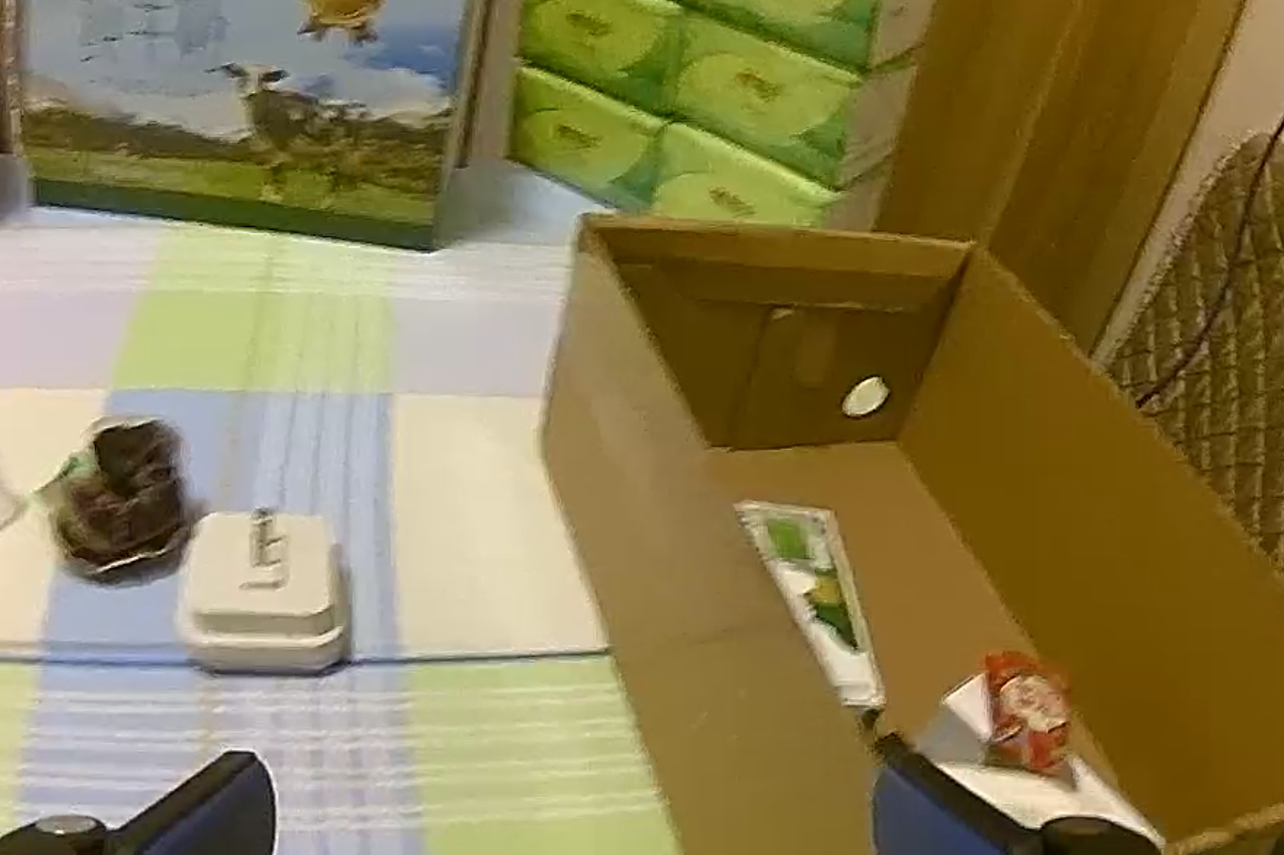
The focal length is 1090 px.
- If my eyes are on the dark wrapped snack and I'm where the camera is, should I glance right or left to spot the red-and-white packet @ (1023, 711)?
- Right.
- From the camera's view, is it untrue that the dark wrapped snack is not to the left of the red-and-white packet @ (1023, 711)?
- Yes.
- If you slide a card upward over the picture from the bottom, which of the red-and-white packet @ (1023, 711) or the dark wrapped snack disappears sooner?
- The red-and-white packet.
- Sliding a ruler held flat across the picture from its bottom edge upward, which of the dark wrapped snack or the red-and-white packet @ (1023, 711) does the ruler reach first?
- The red-and-white packet.
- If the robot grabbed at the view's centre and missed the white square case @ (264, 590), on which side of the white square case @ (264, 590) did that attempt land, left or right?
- Right.
